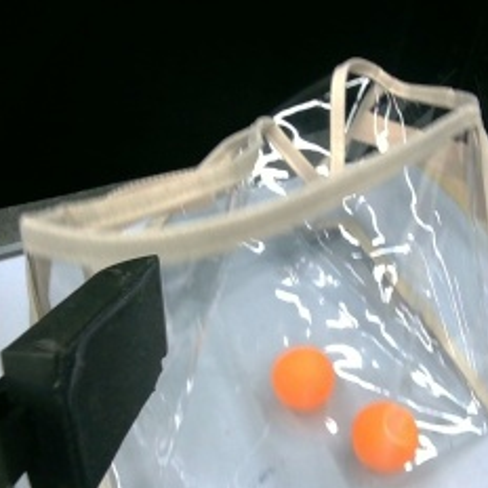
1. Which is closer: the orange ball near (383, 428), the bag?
The orange ball.
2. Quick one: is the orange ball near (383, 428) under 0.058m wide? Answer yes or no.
Yes.
